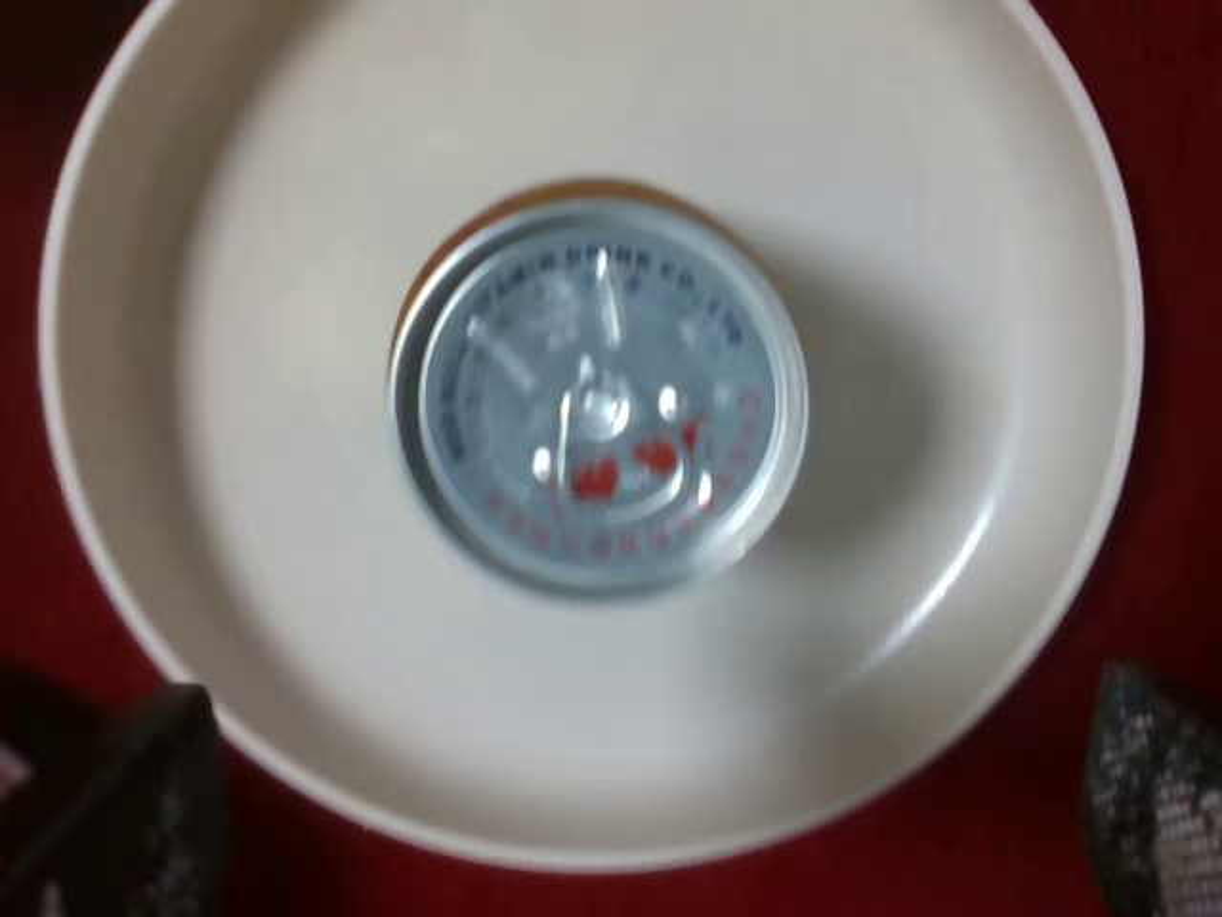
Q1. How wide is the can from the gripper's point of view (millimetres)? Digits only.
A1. 60

